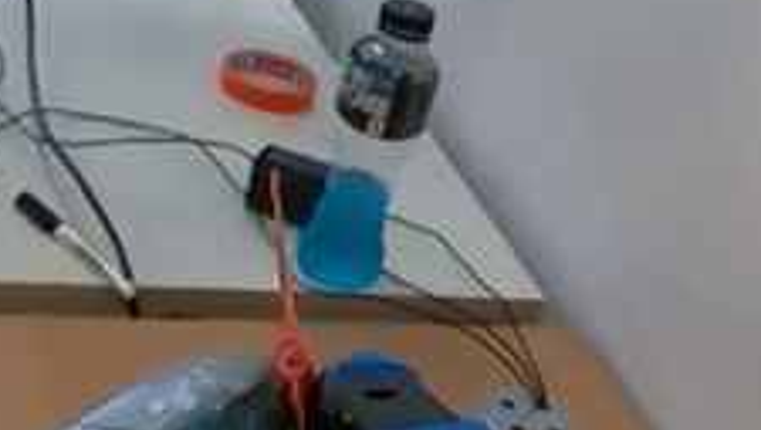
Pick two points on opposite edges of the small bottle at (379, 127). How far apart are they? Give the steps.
Actual size ~ 22.8 cm
Edges: (336, 293), (412, 2)
Size in pixels = sqrt((412 - 336)**2 + (293 - 2)**2) = 301 px
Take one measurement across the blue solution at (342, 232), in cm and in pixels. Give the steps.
Actual size ~ 9.4 cm
Edges: (339, 293), (347, 171)
Size in pixels = sqrt((347 - 339)**2 + (293 - 171)**2) = 122 px
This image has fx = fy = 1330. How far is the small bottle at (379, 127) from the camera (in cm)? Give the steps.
Depth = focal length * actual size / size in pixels = 1330 * 22.8 / 301 = 100.7 cm
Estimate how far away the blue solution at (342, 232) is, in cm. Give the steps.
Depth = focal length * actual size / size in pixels = 1330 * 9.4 / 122 = 102.5 cm
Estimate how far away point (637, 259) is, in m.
1.01
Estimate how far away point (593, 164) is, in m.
1.05
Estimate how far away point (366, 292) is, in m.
1.03
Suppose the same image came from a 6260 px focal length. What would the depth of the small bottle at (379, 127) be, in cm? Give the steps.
Depth = focal length * actual size / size in pixels = 6260 * 22.8 / 301 = 474.2 cm
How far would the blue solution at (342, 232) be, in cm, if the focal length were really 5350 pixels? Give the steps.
Depth = focal length * actual size / size in pixels = 5350 * 9.4 / 122 = 412.2 cm
